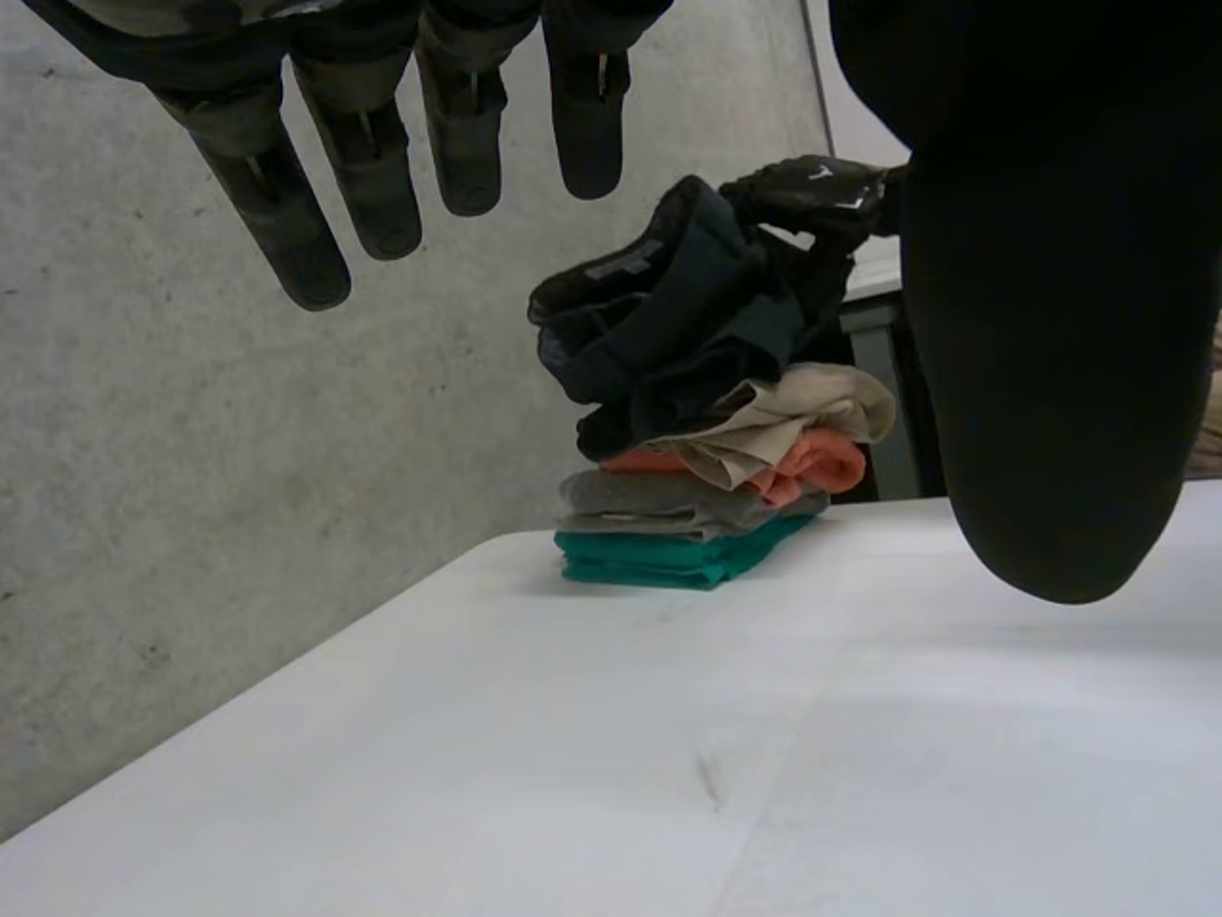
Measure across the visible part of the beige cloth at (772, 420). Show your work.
Actual size ~ 6.4 cm
Edges: (760, 382), (784, 457)
Size in pixels = sqrt((784 - 760)**2 + (457 - 382)**2) = 79 px
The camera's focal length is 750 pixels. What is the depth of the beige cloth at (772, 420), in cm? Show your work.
Distance from the camera = focal length * actual size / size in pixels = 750 * 6.4 / 79 = 60.8 cm
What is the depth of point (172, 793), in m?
0.545
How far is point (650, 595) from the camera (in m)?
0.663
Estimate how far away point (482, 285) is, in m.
1.047
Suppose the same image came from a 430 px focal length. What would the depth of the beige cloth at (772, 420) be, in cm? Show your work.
Distance from the camera = focal length * actual size / size in pixels = 430 * 6.4 / 79 = 34.8 cm
